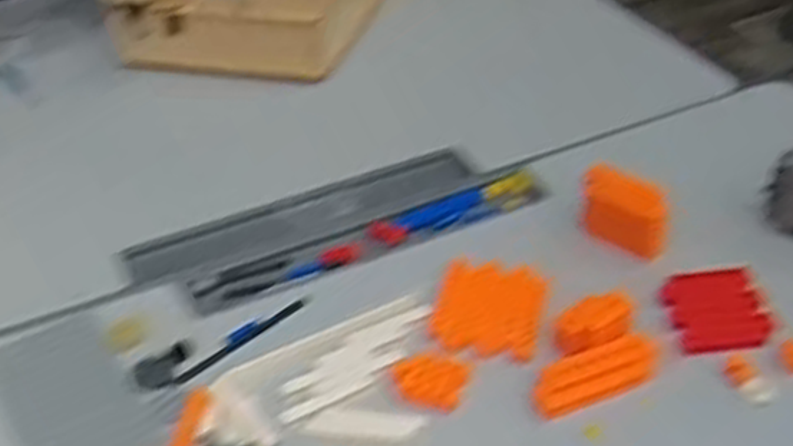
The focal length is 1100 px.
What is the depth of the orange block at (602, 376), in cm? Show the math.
Edge pixels: (531, 399), (658, 351)
Real span ~ 7.1 cm
Span in the image = sqrt((658 - 531)**2 + (399 - 351)**2) = 136 px
Depth = focal length * real span / span in the image = 1100 * 7.1 / 136 = 57.4 cm
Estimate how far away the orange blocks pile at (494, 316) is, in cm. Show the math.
Edge pixels: (434, 301), (541, 323)
Real span ~ 6.2 cm
Span in the image = sqrt((541 - 434)**2 + (323 - 301)**2) = 109 px
Depth = focal length * real span / span in the image = 1100 * 6.2 / 109 = 62.6 cm
